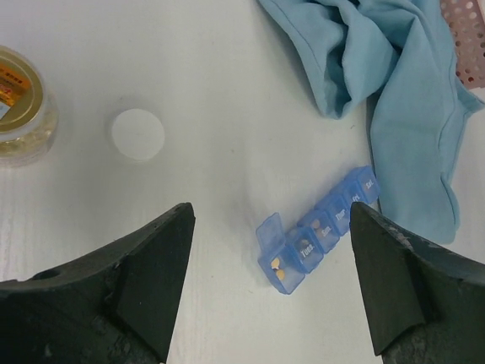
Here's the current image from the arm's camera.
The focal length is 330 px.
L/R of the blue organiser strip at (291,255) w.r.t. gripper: right
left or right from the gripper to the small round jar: left
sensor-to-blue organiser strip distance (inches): 12
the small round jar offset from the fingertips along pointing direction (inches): 1
